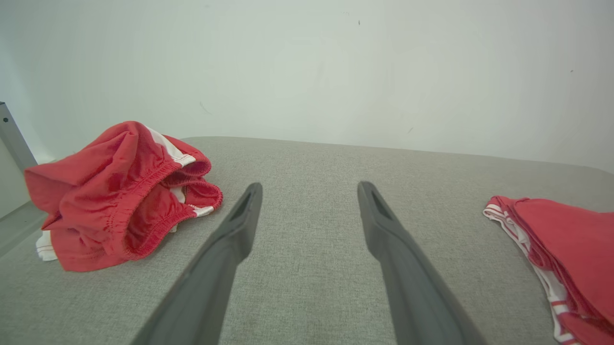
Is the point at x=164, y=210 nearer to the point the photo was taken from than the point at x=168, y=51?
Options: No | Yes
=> Yes
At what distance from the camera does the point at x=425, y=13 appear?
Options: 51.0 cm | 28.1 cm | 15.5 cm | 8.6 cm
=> 51.0 cm
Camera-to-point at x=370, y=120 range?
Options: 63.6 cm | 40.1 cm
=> 63.6 cm
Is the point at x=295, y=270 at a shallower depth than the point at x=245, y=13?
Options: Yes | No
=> Yes
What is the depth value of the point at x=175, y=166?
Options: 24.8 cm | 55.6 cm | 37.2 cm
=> 24.8 cm
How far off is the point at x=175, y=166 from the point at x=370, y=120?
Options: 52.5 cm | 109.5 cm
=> 52.5 cm
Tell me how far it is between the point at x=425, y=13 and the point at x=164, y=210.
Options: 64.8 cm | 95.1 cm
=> 64.8 cm
